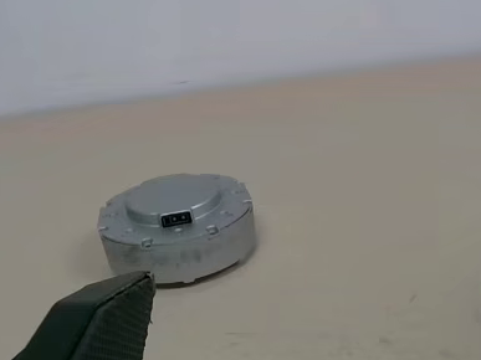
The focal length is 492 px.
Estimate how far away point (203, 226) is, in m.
0.24
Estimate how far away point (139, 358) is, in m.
0.09
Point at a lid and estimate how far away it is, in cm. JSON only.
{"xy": [175, 198], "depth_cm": 25.4}
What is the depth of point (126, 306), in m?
0.09
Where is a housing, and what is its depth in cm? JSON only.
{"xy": [181, 245], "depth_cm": 23.6}
